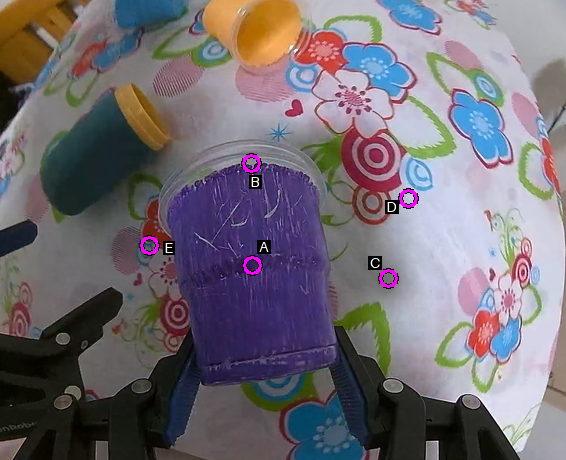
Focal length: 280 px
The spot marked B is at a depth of 0.094 m.
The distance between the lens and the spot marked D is 0.189 m.
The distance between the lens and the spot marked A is 0.084 m.
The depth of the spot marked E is 0.193 m.
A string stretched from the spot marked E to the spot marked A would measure 0.142 m.
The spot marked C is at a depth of 0.179 m.
